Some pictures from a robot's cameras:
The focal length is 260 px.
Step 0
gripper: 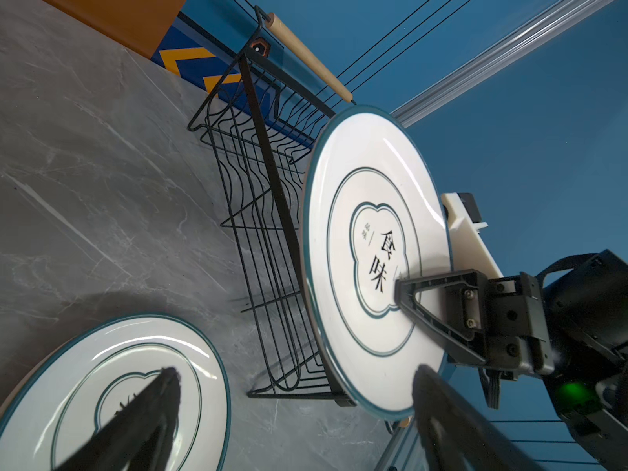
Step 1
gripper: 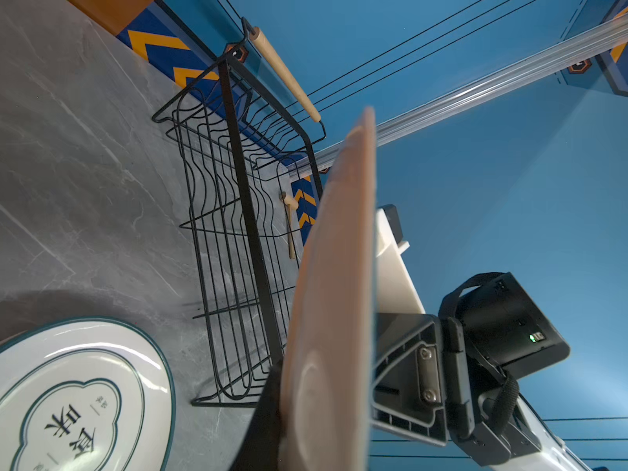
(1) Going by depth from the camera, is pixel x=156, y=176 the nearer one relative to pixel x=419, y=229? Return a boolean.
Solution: True
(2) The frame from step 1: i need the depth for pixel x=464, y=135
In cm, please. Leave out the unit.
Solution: 75.6
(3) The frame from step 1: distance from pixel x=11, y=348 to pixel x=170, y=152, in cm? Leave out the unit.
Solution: 30.5
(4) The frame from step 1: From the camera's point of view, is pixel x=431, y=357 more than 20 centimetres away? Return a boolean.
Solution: False
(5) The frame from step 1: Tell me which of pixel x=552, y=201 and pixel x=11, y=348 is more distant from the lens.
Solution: pixel x=552, y=201
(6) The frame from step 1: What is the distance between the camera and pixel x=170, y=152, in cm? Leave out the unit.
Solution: 40.6
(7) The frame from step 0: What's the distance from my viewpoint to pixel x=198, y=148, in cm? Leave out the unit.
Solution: 42.1
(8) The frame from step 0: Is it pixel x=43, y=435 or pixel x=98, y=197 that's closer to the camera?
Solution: pixel x=43, y=435
